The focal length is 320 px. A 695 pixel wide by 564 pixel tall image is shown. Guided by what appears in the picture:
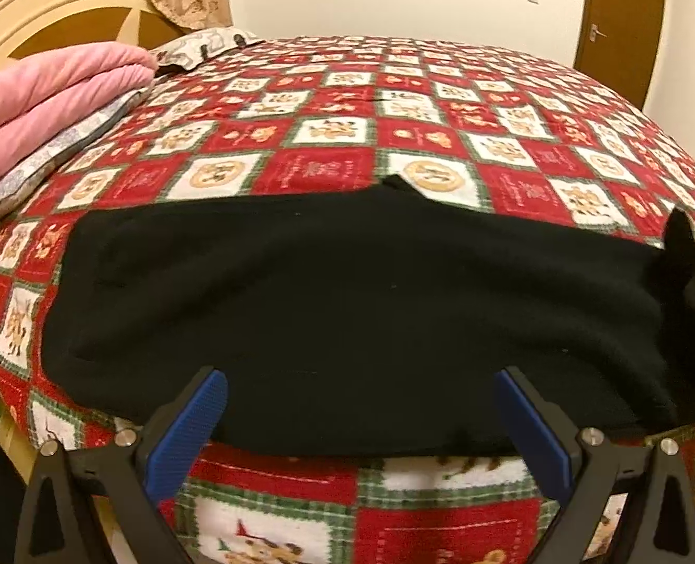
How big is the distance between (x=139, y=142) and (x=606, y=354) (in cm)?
54.3

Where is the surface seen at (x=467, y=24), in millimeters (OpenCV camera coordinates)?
(807, -1770, 1554)

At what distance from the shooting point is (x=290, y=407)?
14.2cm

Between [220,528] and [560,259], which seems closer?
[220,528]

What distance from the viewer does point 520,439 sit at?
7.8 centimetres

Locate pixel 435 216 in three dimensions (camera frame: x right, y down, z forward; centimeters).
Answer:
(5.4, -4.0, 18.9)

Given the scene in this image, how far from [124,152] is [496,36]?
2411 mm

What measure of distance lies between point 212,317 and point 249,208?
0.077m

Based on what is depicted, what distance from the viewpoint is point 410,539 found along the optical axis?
0.376 feet

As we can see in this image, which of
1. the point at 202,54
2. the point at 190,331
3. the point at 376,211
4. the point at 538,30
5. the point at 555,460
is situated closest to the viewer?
the point at 555,460

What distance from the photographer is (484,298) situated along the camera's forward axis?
16.7 cm

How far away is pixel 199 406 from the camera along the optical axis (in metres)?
0.086

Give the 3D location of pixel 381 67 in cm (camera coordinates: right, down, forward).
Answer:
(6.7, -45.0, 55.9)

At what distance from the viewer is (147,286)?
0.567 ft

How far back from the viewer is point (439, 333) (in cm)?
15.7

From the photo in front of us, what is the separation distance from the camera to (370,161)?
26.9 cm

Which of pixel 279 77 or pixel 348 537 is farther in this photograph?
pixel 279 77

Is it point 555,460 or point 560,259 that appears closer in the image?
point 555,460

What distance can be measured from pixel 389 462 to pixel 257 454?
0.215ft

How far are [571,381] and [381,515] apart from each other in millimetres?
119

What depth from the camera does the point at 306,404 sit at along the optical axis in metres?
0.142

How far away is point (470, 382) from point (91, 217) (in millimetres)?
287

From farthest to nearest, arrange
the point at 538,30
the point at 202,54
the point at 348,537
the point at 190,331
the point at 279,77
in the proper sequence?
1. the point at 538,30
2. the point at 202,54
3. the point at 279,77
4. the point at 190,331
5. the point at 348,537
